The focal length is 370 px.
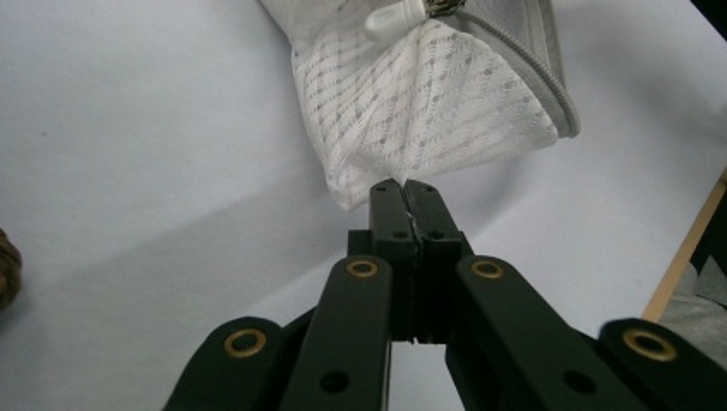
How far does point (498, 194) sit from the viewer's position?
6.59 inches

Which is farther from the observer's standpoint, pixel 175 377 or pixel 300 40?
pixel 300 40

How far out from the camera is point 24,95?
4.11 inches

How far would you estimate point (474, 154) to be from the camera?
11.9 centimetres

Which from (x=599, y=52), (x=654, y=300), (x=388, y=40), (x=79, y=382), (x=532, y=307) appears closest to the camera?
(x=532, y=307)

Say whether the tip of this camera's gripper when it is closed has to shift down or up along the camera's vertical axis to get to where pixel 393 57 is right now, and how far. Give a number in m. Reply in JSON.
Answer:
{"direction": "up", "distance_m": 0.048}

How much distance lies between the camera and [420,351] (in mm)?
127

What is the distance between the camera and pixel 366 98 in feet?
0.382

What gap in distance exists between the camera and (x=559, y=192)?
18.5 centimetres

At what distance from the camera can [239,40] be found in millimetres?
140

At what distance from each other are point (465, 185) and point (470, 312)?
0.103 meters

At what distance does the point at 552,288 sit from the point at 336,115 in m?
0.121

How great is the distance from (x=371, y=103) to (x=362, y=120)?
0.041 feet

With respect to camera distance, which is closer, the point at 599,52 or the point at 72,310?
the point at 72,310

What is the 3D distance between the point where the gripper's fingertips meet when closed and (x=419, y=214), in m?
0.024

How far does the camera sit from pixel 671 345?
5.5cm

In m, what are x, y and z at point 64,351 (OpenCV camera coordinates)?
(-0.072, 0.035, 0.089)

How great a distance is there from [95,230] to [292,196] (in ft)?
0.185

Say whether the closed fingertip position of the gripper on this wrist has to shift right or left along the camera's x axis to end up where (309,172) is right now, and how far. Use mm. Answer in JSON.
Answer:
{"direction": "left", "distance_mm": 29}

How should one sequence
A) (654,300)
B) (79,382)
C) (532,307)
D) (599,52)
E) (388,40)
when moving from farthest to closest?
(599,52) > (654,300) > (388,40) > (79,382) > (532,307)

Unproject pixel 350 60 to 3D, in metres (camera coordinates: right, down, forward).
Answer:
(-0.004, -0.048, 0.123)

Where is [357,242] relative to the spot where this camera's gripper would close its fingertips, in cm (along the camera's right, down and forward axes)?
(-1.1, 0.7, -2.2)

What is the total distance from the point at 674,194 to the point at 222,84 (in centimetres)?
26.3

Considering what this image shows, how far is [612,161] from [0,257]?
0.263 metres

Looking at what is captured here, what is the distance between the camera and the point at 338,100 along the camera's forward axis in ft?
0.399

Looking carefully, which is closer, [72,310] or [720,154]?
[72,310]

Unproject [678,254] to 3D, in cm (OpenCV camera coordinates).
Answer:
(17.7, 2.7, 20.8)
